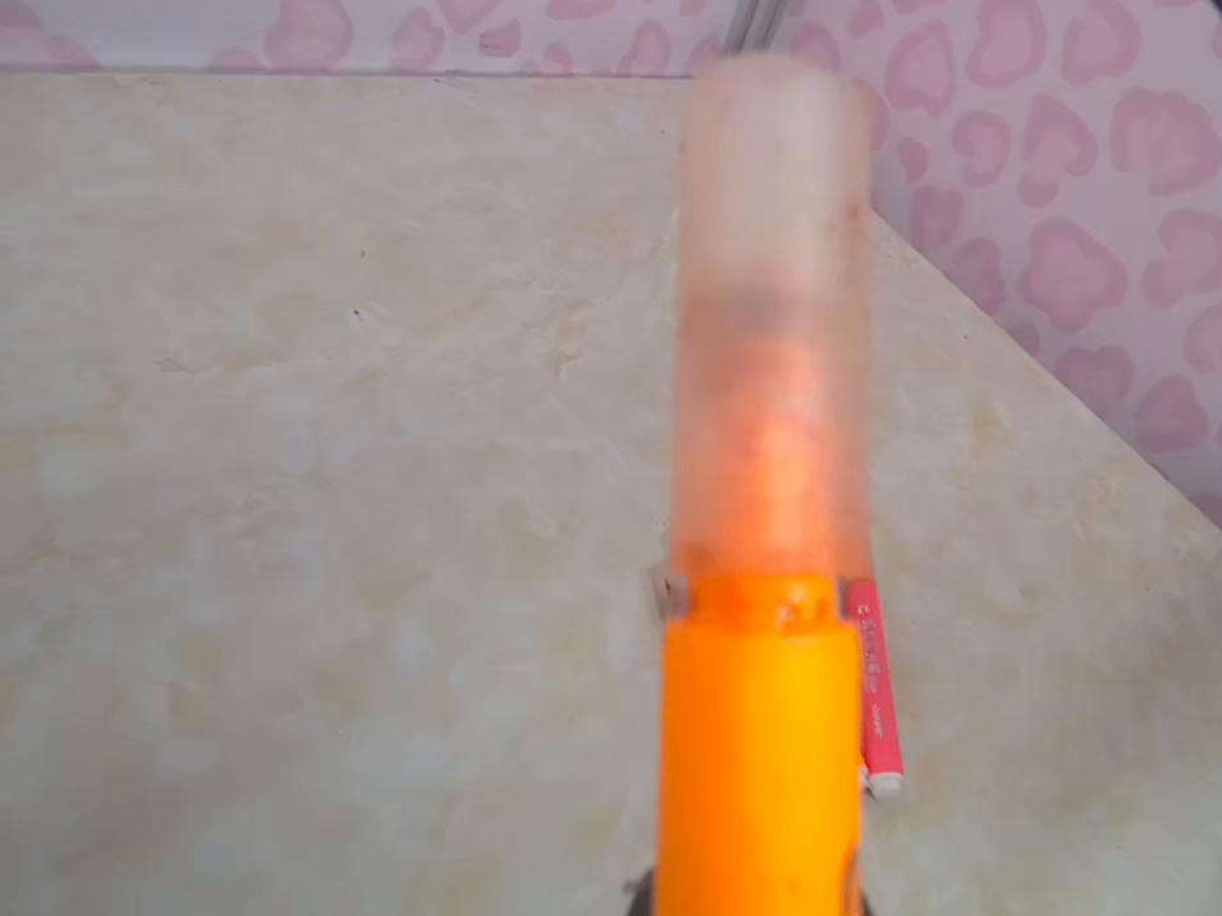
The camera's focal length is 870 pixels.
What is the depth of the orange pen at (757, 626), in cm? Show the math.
Actual size ≈ 1.4 cm
Opposite edges: (667, 625), (853, 629)
Size in the image = √((853 − 667)² + (629 − 625)²) = 186 px
Distance = focal length × actual size ÷ size in the image = 870 × 1.4 ÷ 186 = 6.5 cm
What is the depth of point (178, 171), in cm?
45.6
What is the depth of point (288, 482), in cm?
35.6
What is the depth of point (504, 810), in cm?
30.2
